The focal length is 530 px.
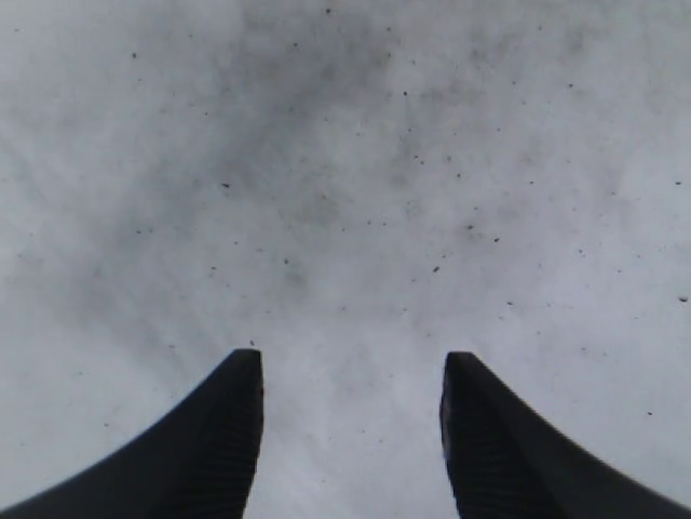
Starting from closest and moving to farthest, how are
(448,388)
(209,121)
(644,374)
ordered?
(448,388), (209,121), (644,374)

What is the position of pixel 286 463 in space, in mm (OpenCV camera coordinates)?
(-21, 78, 185)

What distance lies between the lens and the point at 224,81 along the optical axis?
168 mm

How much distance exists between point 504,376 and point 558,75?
0.358ft

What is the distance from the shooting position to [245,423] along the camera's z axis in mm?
103

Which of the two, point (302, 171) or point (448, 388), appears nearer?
point (448, 388)

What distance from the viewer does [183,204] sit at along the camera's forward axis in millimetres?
170

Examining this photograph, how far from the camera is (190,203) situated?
0.559 ft

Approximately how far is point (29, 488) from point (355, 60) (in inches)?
6.79

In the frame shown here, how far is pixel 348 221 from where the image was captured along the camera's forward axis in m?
0.180

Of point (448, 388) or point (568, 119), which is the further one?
point (568, 119)

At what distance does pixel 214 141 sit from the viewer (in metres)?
0.169

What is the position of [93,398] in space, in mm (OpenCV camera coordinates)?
(-81, 52, 172)

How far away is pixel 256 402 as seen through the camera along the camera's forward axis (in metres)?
0.111

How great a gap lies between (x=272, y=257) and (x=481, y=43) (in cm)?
10.0

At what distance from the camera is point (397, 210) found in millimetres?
183

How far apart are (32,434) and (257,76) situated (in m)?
0.133

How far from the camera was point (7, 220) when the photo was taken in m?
0.162

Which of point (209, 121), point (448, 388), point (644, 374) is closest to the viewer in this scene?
point (448, 388)

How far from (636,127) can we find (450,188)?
73 millimetres

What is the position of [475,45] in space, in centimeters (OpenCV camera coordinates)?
(4.3, -6.4, 18.0)

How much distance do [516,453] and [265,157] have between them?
122mm

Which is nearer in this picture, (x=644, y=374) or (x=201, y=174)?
(x=201, y=174)
